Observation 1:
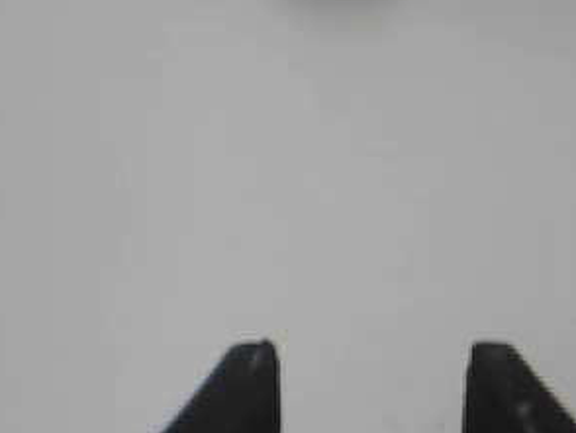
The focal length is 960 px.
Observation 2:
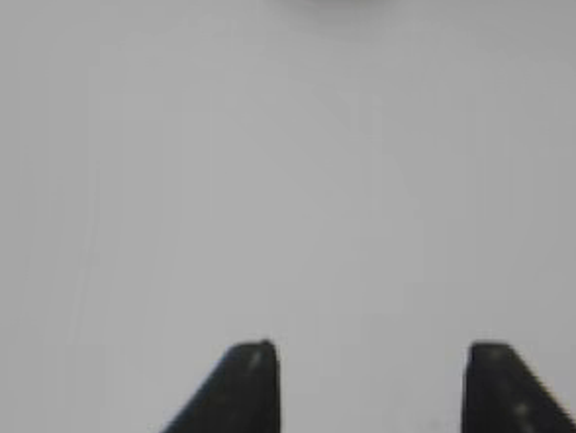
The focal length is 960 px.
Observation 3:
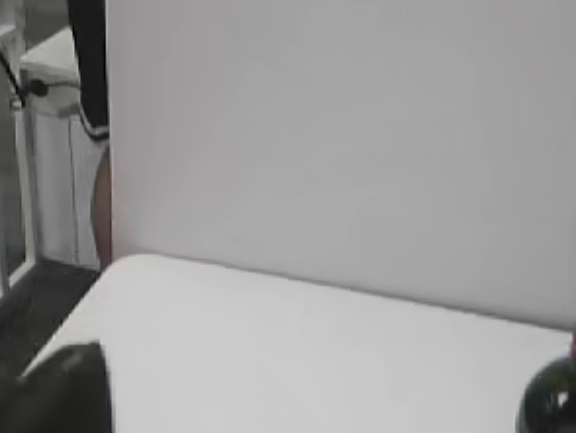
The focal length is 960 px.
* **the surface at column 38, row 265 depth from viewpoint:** 1.766 m
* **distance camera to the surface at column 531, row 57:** 0.584 m
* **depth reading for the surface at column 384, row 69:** 0.610 m
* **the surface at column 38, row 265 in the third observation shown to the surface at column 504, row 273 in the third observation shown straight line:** 1.257 m
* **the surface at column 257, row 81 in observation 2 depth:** 0.421 m
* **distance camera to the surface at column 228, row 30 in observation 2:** 0.439 m
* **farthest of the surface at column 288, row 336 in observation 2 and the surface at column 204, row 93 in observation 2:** The surface at column 204, row 93 in observation 2
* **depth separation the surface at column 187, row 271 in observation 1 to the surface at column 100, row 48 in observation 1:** 0.066 m
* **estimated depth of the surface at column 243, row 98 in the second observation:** 0.416 m
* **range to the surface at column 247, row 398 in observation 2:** 0.102 m
